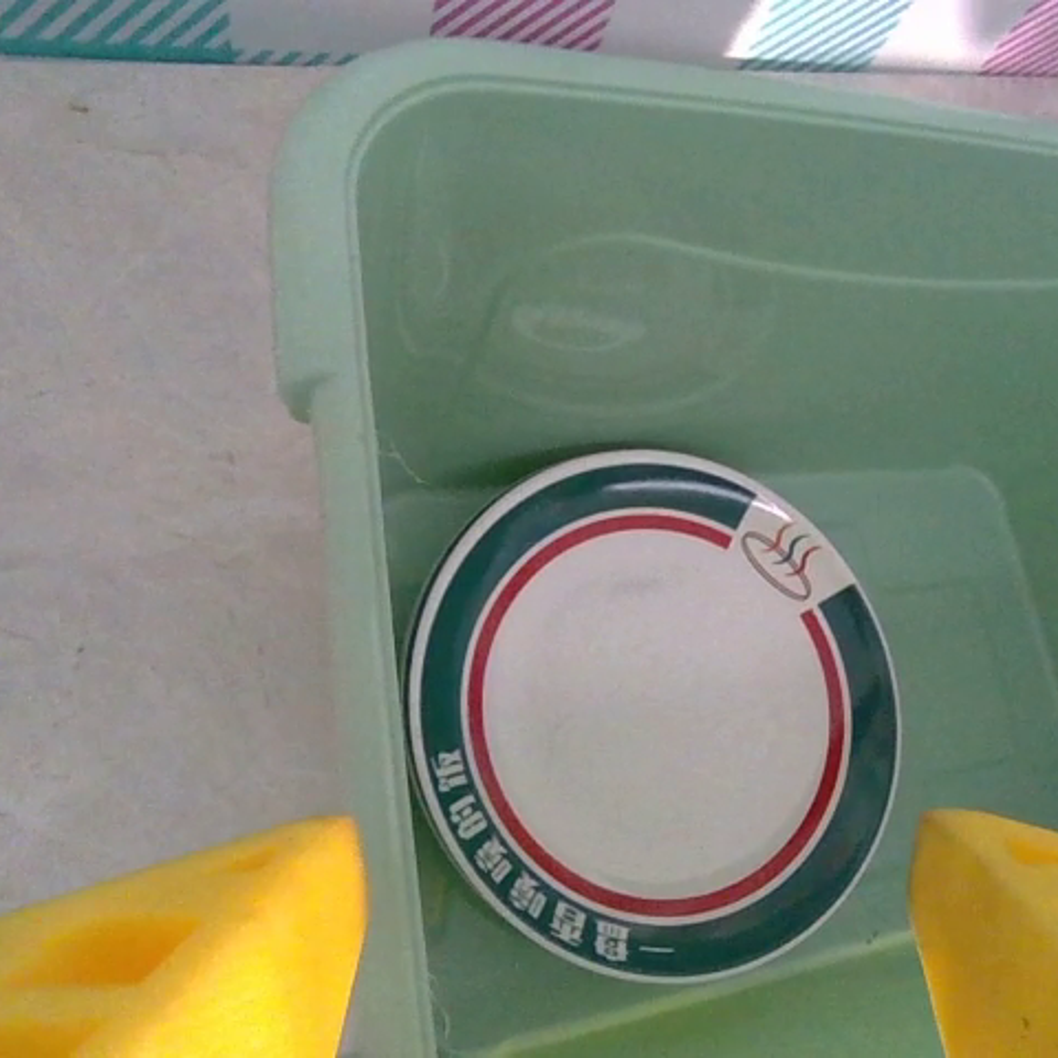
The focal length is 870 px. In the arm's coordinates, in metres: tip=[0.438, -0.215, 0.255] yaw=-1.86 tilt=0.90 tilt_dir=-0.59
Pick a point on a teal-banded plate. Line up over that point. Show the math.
Teal-banded plate: pixel (649, 682)
Where the gripper would land: (395, 877)
Offset right in the image ≈ 0.077 m
Offset up in the image ≈ 0.064 m
Image right, in the arm's axes = (cos(yaw), sin(yaw)) = (cos(-1.86), sin(-1.86)) = (-0.285, -0.958)
Image up, in the arm's axes = (-sin(yaw), cos(yaw)) = (0.958, -0.285)
Move = offset right * image right + offset up * image up = 0.077 * (-0.285, -0.958) + 0.064 * (0.958, -0.285) = (0.039, -0.092) m
Goal = tip + move = (0.438, -0.215) + (0.039, -0.092) = (0.477, -0.307) m
Distance to move = sqrt(0.039^2 + (-0.092)^2) = 0.100 m
Lined up to begin with (within 0.02 m)? 0.100 >= 0.02, so no
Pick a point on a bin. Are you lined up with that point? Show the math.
Bin: pixel (1034, 358)
Where the gripper would land: (395, 877)
Offset right in the image ≈ 0.207 m
Offset up in the image ≈ 0.181 m
Image right, in the arm's axes = (cos(yaw), sin(yaw)) = (cos(-1.86), sin(-1.86)) = (-0.285, -0.958)
Image up, in the arm's axes = (-sin(yaw), cos(yaw)) = (0.958, -0.285)
Move = offset right * image right + offset up * image up = 0.207 * (-0.285, -0.958) + 0.181 * (0.958, -0.285) = (0.114, -0.250) m
Goal = tip + move = (0.438, -0.215) + (0.114, -0.250) = (0.552, -0.465) m
Distance to move = sqrt(0.114^2 + (-0.250)^2) = 0.275 m
Lined up (within 0.02 m)? 0.275 >= 0.02, so no
